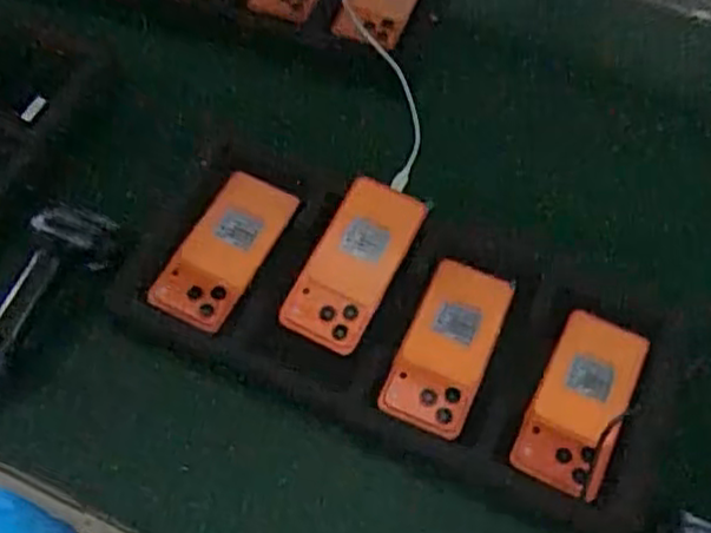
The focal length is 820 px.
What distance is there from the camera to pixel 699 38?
1.076 meters

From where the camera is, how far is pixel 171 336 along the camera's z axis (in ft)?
2.451

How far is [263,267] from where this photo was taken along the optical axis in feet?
2.572

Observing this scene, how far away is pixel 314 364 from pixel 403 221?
0.532 feet

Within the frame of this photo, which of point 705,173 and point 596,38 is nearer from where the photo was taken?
point 596,38

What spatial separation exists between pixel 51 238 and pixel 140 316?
0.341ft

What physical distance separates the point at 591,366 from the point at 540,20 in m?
0.627

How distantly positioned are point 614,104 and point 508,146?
0.257 meters

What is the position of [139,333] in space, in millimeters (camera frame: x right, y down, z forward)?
(-196, 61, 746)

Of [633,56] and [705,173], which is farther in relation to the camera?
[705,173]

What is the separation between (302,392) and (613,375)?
0.280m

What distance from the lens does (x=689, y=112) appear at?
1.212 meters

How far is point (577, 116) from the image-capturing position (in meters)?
1.306

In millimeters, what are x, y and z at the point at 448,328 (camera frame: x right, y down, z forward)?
(86, 57, 760)

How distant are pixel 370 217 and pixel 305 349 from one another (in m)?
0.142

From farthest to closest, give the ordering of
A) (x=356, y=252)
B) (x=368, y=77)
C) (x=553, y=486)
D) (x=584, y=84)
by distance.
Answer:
(x=584, y=84) > (x=368, y=77) > (x=356, y=252) > (x=553, y=486)

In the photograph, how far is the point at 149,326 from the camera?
0.748m

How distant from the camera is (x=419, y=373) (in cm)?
74.9

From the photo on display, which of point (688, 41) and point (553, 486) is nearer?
point (553, 486)

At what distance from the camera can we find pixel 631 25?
1.085 m

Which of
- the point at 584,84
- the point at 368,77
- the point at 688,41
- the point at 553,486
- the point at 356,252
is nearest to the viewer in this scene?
the point at 553,486

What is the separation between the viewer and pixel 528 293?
57.29 inches

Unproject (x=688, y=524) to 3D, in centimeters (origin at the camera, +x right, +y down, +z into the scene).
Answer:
(26.0, 20.1, 64.2)
